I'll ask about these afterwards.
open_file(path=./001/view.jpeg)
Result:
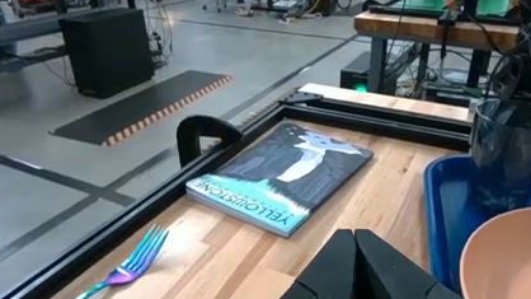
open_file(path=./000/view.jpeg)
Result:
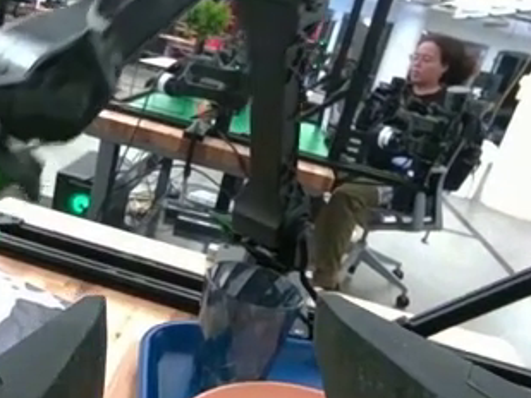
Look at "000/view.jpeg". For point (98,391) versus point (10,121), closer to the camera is point (98,391).
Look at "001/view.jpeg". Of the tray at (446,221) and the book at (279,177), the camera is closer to the tray.
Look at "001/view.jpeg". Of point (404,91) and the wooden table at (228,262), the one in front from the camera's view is the wooden table at (228,262).
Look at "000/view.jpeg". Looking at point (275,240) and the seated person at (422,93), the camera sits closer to point (275,240).
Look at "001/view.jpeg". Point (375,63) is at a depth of 1593 millimetres.
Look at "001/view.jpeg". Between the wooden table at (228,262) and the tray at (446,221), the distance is 238 millimetres.
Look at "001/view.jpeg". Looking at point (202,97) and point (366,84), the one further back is point (202,97).
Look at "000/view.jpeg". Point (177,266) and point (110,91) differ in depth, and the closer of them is point (110,91).
